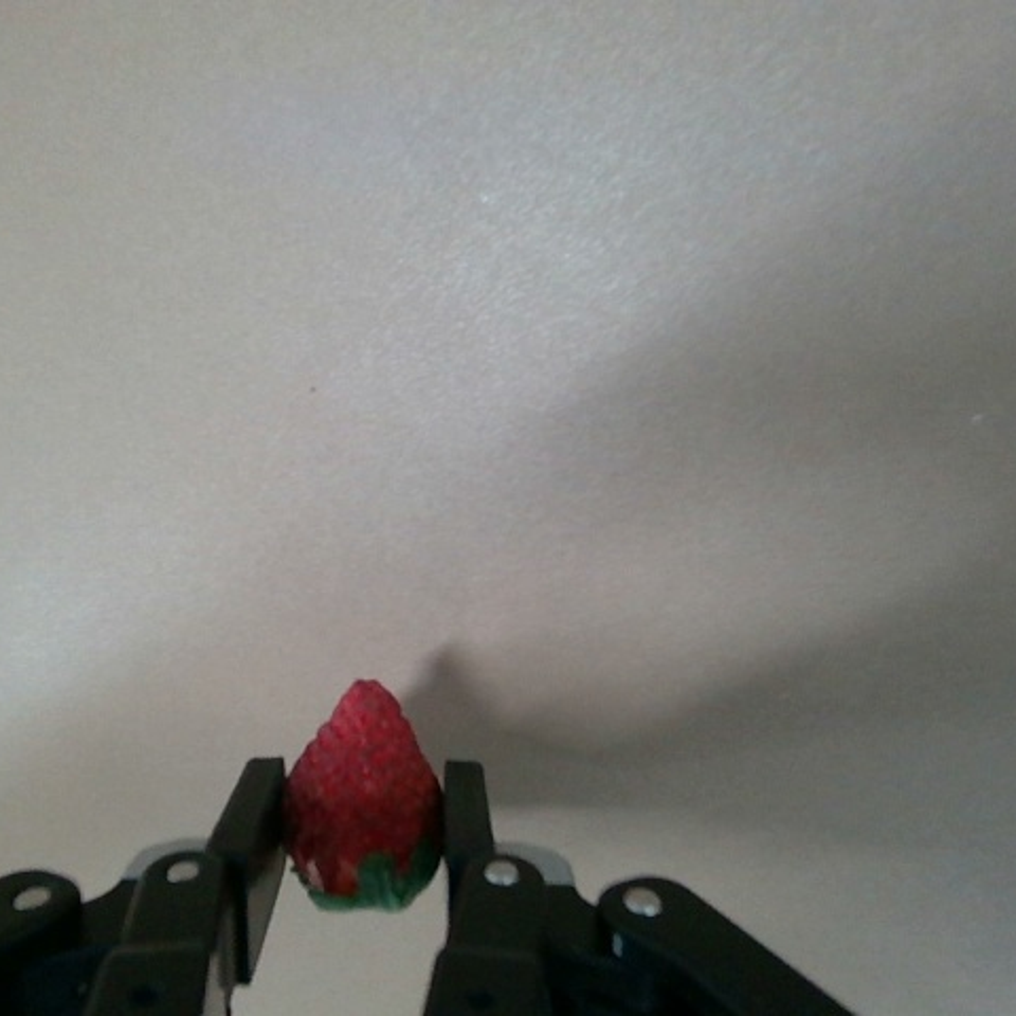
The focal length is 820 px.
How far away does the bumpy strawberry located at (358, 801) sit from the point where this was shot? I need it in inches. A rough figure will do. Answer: Estimated at 5 in.
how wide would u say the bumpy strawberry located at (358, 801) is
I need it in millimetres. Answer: Looks like 27 mm.
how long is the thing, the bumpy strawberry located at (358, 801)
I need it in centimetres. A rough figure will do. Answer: around 4 cm
